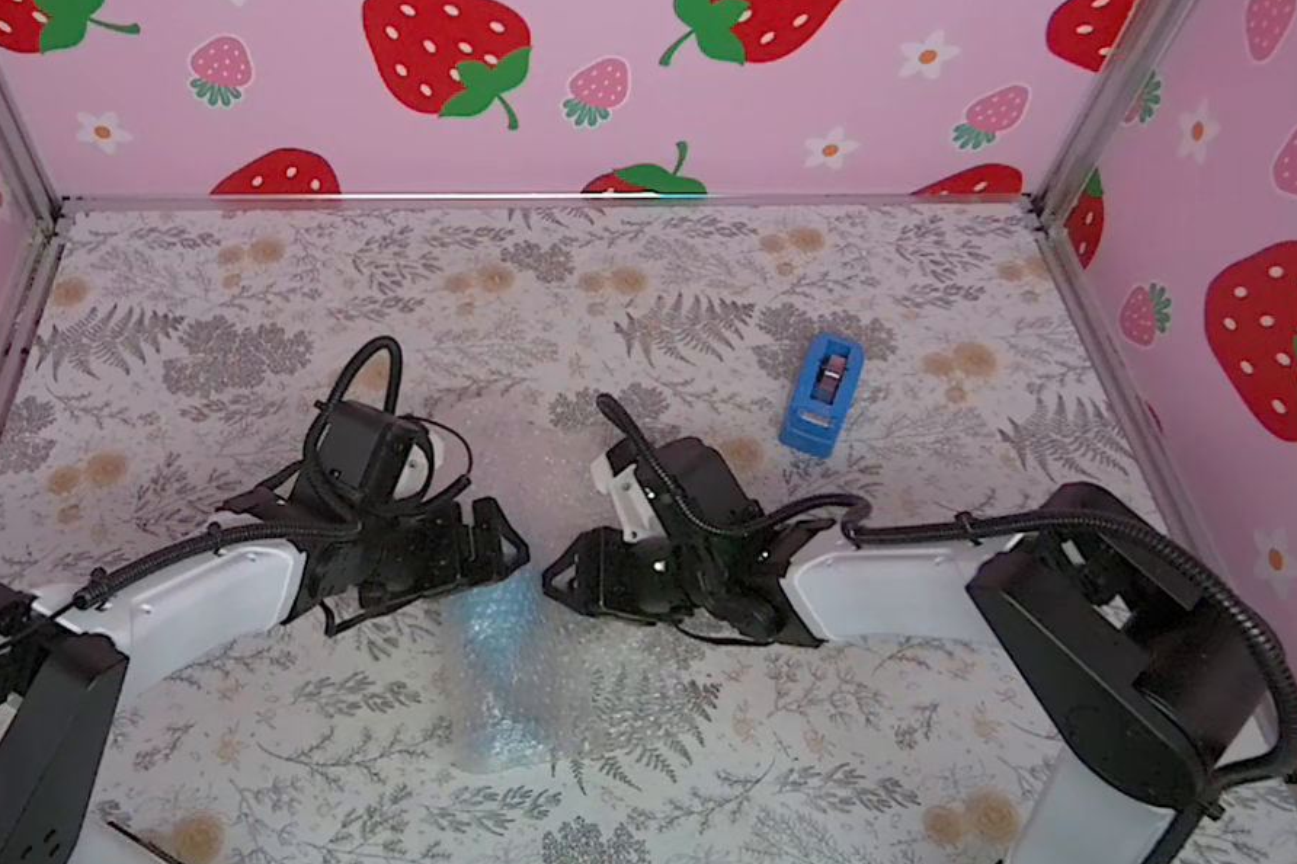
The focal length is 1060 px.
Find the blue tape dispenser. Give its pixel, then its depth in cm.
(825, 393), 102.8 cm
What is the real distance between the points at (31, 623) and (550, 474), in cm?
57.0
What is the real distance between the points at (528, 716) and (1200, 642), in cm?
45.5
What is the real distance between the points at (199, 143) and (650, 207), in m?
0.526
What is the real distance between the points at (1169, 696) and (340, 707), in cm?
60.6
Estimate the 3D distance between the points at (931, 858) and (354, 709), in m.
0.460
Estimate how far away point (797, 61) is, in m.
1.137
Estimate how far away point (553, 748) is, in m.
0.851
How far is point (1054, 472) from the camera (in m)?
1.015
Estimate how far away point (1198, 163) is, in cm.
102.9
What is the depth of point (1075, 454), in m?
1.028
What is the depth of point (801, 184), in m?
1.260
